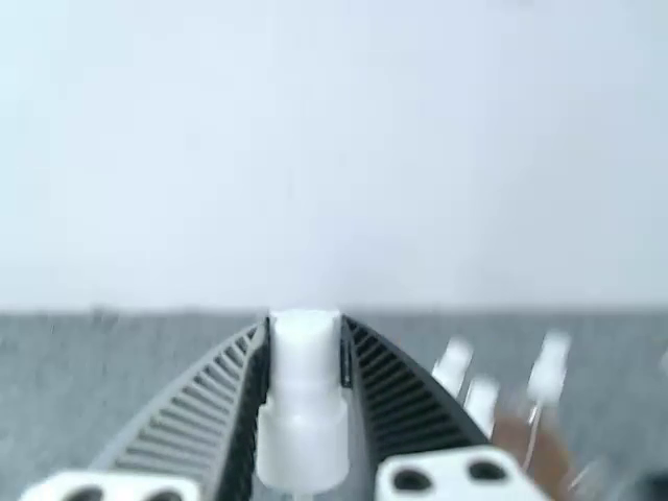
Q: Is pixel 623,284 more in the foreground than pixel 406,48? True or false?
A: false
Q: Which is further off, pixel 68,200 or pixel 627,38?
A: pixel 68,200
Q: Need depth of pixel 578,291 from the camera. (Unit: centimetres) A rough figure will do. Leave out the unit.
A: 62
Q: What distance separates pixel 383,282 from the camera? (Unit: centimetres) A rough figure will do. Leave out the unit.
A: 62
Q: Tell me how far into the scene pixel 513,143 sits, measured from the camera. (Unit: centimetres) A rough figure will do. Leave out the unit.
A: 53
